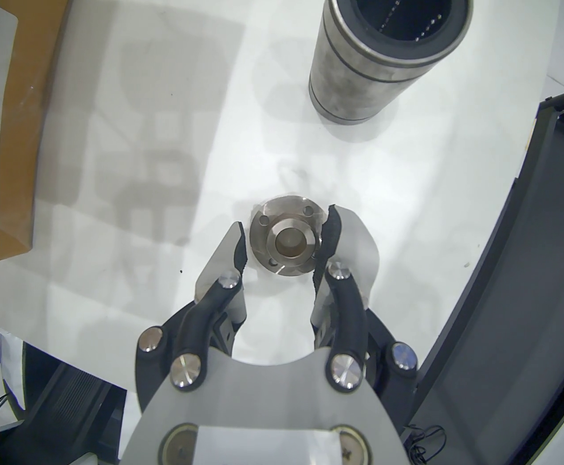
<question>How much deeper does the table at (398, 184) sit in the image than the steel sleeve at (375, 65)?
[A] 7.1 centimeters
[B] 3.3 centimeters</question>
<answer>[A]</answer>
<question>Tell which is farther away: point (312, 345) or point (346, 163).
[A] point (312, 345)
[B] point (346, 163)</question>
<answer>[A]</answer>
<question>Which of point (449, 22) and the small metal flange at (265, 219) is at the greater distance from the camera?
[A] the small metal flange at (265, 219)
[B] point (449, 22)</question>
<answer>[A]</answer>
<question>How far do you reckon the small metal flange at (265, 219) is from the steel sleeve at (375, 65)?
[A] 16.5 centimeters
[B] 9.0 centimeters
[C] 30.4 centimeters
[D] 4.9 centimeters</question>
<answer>[B]</answer>
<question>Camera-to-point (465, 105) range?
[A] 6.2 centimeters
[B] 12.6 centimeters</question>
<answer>[B]</answer>
